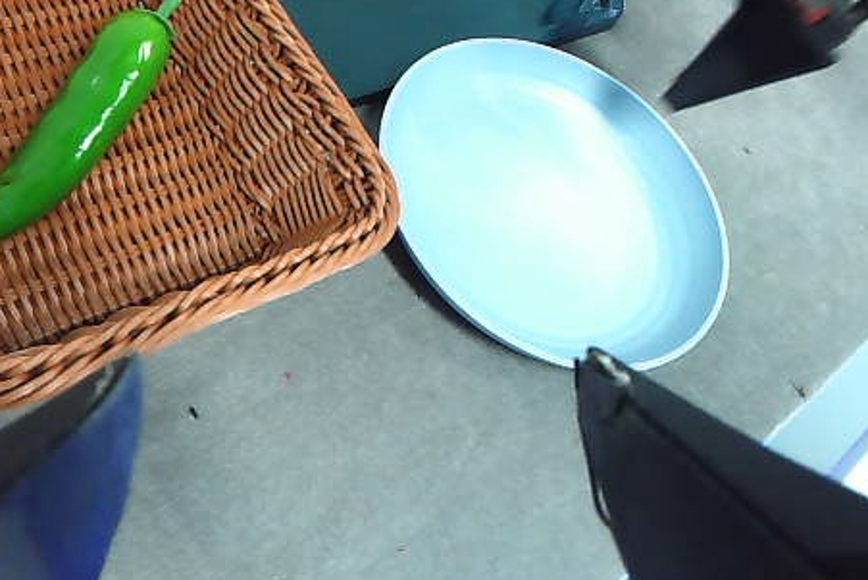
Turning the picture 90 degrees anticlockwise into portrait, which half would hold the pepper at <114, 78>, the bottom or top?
Bottom.
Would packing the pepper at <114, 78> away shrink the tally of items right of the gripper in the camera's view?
No.
